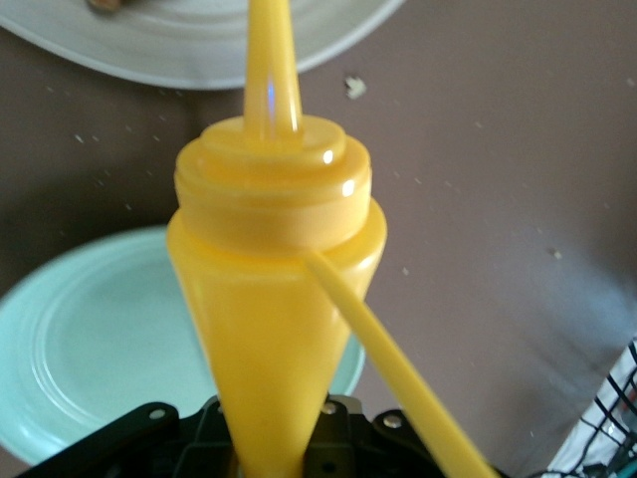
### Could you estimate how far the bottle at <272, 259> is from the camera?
0.094m

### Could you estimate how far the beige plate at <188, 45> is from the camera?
0.139m

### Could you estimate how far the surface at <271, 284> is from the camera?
0.090m

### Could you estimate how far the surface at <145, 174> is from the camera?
0.170m

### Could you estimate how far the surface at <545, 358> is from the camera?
0.361m

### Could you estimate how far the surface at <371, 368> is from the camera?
0.295m

